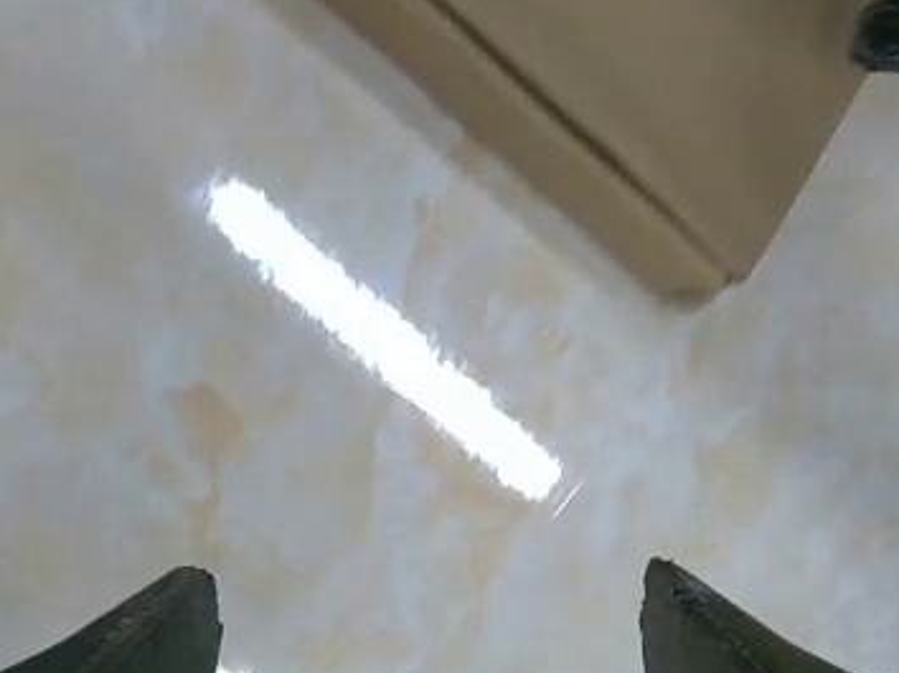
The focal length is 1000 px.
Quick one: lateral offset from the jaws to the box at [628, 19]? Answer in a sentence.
For the fingers to line up with the box, the hand should shift 4.7 cm to the right.
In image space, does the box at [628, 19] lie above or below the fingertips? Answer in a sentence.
In the camera image, the box at [628, 19] is above the fingertips.
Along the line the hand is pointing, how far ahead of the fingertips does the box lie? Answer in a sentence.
Depth-wise, along the approach, the box lies in front of the fingers by 15.1 cm.
